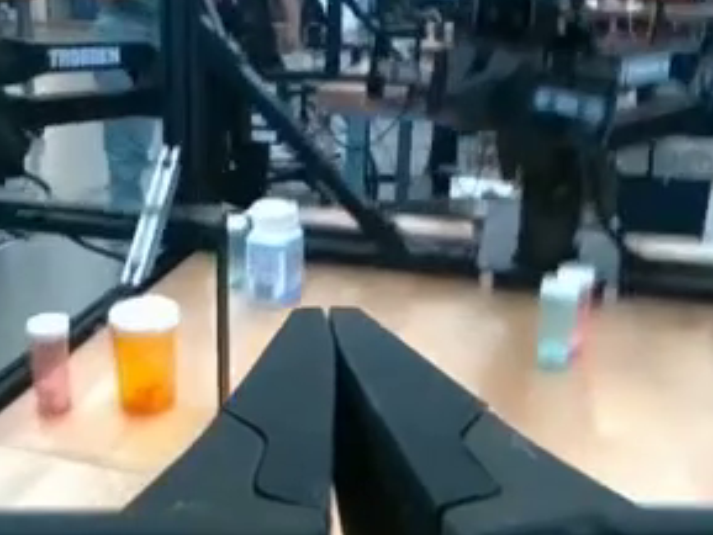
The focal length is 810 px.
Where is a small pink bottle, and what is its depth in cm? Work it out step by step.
Location: (45, 326)
Opposite edges: (46, 313), (52, 414)
Apparent size = √((52 − 46)² + (414 − 313)²) = 101 px
Real size ≈ 6.7 cm
Depth = focal length × real size ÷ apparent size = 810 × 6.7 ÷ 101 = 53.7 cm
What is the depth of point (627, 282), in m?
0.720
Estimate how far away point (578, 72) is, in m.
0.579
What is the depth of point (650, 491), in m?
0.440
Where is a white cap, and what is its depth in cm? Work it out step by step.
Location: (144, 314)
Opposite edges: (109, 313), (178, 313)
Apparent size = 178 − 109 = 69 px
Real size ≈ 4.5 cm
Depth = focal length × real size ÷ apparent size = 810 × 4.5 ÷ 69 = 52.8 cm
